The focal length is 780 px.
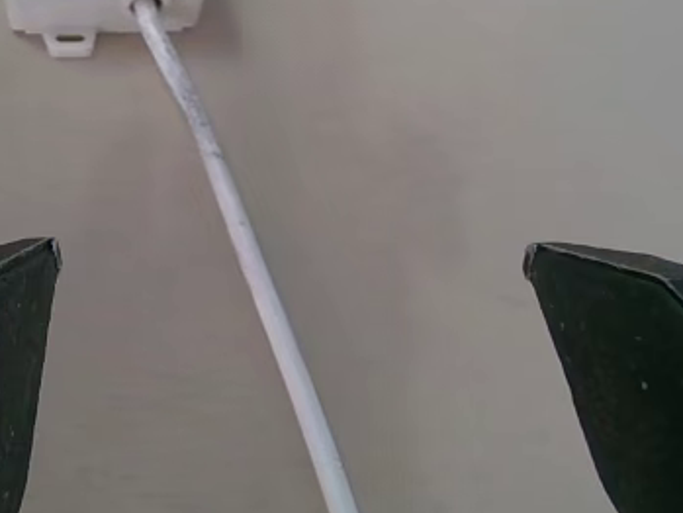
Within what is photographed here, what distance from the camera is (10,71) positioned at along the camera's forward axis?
20.5 cm

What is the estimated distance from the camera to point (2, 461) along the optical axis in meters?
0.077

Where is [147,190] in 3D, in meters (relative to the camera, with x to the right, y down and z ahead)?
(-0.052, -0.018, 0.202)

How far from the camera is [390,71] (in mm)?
248

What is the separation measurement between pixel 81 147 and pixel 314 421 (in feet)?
0.321

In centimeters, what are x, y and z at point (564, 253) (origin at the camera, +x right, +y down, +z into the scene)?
(2.7, -0.1, 10.0)

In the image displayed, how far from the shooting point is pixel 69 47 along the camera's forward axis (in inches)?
8.24

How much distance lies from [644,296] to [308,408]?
9.6cm

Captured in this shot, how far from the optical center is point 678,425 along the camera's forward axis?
0.079 metres

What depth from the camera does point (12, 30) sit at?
21.1 cm

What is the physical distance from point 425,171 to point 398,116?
0.81 inches

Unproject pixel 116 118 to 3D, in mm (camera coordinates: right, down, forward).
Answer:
(-63, -39, 210)

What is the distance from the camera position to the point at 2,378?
7.8cm

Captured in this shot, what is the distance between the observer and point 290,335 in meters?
0.174

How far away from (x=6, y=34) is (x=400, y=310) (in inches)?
5.36

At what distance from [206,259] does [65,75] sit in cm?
7.0

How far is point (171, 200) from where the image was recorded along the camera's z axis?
0.203m
